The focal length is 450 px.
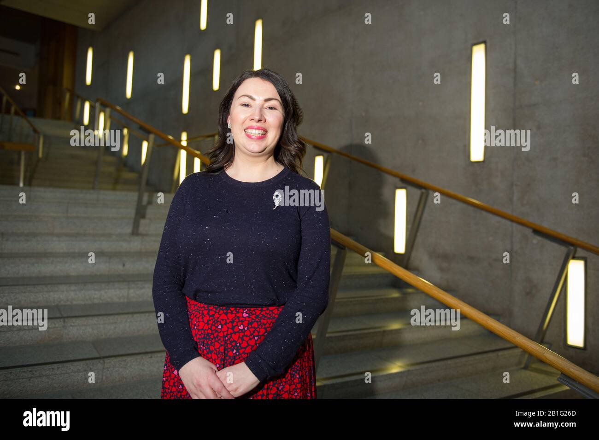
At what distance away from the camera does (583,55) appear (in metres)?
3.19

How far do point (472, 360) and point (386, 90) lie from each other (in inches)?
110

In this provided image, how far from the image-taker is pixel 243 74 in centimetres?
136

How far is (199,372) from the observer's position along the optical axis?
116 cm

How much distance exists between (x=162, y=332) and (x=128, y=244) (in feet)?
8.79

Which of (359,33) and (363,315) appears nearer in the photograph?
(363,315)

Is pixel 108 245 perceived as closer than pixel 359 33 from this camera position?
Yes

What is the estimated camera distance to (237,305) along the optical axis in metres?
1.23

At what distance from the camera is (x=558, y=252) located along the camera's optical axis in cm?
333

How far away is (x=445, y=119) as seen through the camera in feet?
13.4

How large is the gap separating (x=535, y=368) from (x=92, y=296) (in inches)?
121

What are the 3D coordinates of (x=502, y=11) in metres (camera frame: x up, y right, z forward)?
(1.73, 1.67, 3.69)

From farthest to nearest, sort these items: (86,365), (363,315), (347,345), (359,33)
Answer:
1. (359,33)
2. (363,315)
3. (347,345)
4. (86,365)

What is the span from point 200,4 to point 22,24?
8.83 m

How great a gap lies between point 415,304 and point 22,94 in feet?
66.8

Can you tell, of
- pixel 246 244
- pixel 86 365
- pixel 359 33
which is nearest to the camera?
pixel 246 244

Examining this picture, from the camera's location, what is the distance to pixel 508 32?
3.64m

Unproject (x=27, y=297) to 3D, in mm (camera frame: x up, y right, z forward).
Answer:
(-463, -1629, 2674)

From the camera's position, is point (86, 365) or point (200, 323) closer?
point (200, 323)

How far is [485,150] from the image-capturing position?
3.79 meters

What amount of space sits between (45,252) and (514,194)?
372cm

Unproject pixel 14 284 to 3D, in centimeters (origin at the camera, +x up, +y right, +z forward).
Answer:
(-39, -172, 270)

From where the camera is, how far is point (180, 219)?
1303 millimetres
